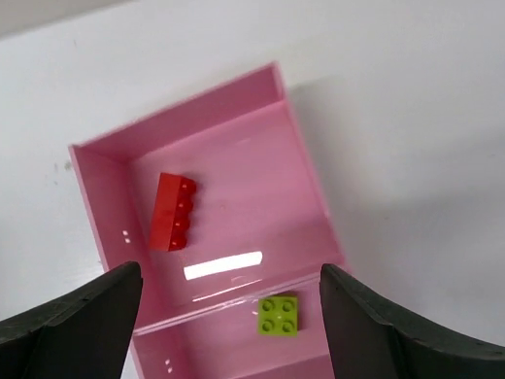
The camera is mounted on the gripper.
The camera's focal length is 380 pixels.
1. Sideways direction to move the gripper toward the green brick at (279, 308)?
Right
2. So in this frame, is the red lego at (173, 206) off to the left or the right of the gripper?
Left
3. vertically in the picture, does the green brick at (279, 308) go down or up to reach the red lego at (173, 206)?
Up
